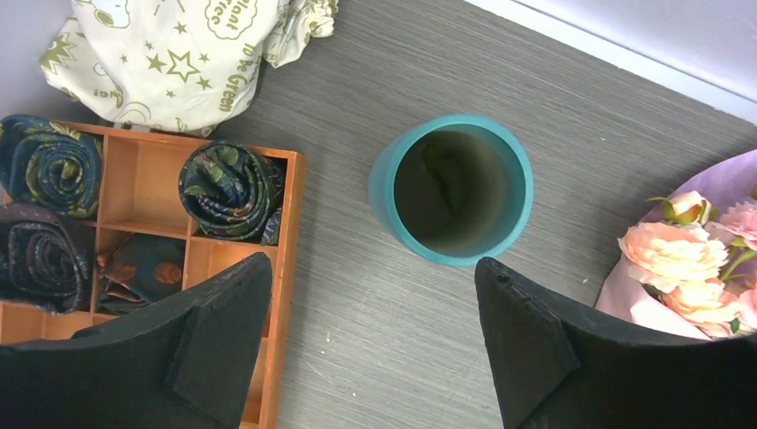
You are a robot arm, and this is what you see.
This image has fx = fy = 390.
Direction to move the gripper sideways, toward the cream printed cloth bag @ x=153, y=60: left.
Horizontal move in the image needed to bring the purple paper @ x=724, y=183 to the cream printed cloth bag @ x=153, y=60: left.
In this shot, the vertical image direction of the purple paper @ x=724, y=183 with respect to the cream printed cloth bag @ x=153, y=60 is down.
